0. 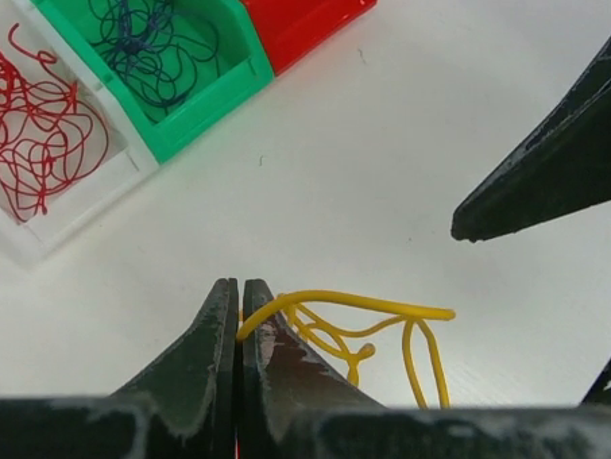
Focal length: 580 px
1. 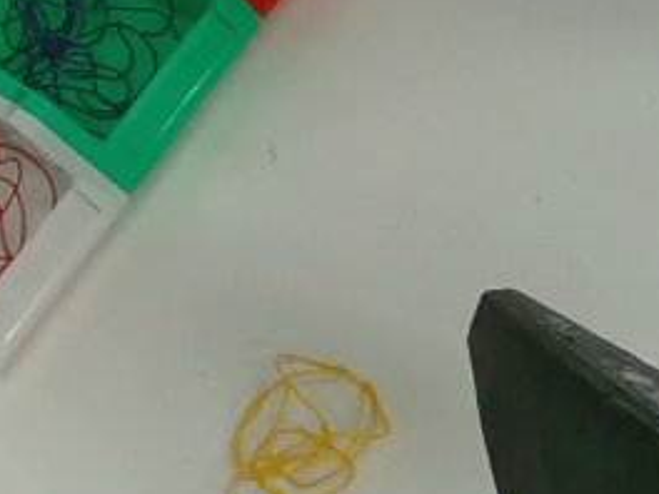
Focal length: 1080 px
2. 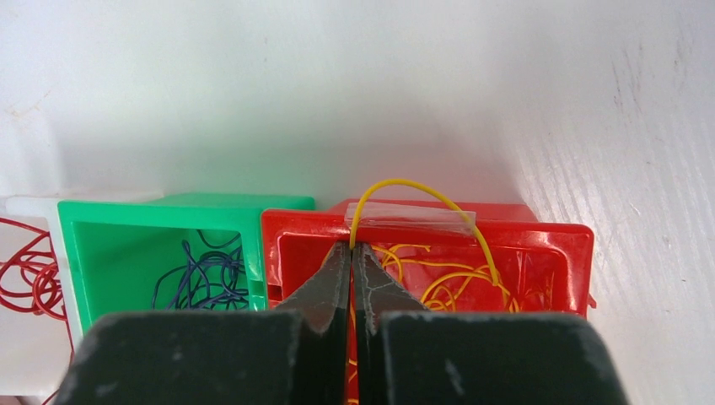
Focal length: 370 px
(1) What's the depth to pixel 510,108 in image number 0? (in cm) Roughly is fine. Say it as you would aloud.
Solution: fifty-three centimetres
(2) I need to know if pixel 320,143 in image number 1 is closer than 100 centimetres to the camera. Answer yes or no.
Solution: yes
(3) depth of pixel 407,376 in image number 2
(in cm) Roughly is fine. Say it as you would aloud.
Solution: three centimetres
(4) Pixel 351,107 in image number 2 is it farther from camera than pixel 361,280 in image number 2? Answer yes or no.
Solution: yes
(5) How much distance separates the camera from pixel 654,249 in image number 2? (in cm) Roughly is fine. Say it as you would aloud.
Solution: eighteen centimetres
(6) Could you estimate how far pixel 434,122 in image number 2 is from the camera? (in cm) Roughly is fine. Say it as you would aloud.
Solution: twenty centimetres
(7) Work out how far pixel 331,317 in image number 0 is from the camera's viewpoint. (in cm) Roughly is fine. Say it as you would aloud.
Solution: forty-six centimetres
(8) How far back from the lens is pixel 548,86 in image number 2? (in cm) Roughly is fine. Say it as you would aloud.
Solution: eighteen centimetres
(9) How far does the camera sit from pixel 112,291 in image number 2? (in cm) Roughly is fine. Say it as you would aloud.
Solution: twenty-one centimetres
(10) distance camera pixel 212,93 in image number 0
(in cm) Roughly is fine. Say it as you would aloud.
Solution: forty-five centimetres
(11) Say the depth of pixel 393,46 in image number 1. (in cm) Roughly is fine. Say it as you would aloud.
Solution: fifty-nine centimetres
